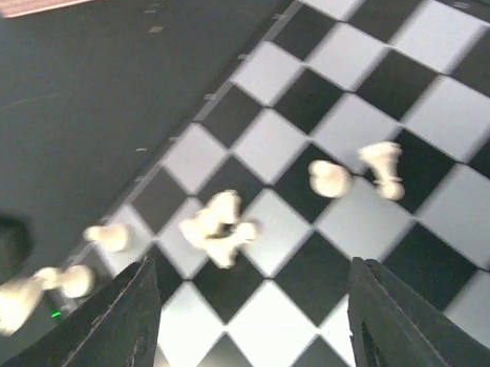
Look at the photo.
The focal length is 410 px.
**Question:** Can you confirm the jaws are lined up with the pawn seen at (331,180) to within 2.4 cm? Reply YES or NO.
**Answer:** NO.

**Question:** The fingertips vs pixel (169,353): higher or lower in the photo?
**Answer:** Higher.

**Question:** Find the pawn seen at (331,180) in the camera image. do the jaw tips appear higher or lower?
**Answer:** Lower.

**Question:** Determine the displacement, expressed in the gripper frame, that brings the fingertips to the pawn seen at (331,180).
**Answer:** 3.7 cm to the right, 2.7 cm down, 9.1 cm forward.

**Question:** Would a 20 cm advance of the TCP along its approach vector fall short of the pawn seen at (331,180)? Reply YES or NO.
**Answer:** NO.

